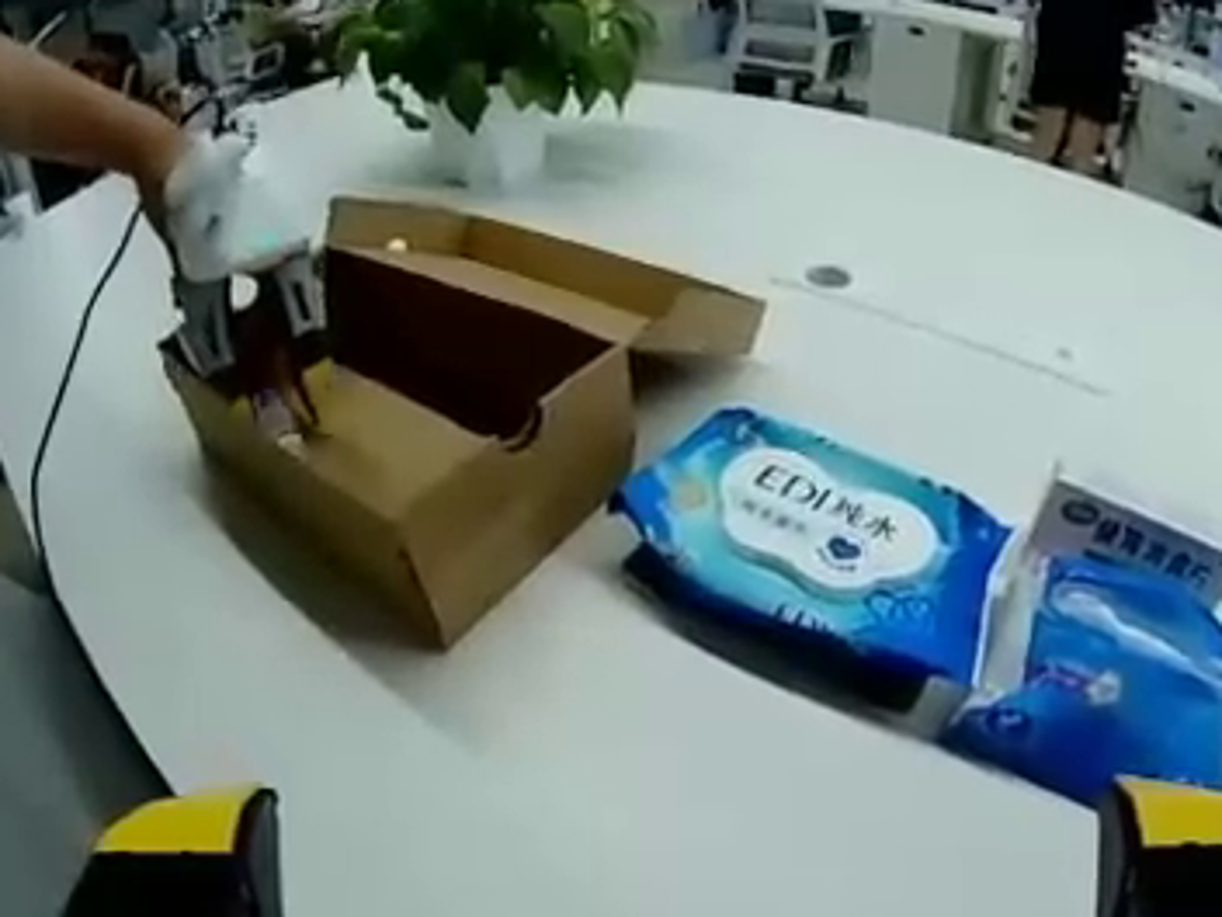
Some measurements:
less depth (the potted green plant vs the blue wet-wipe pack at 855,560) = The blue wet-wipe pack
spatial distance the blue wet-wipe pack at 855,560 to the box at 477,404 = 26 cm
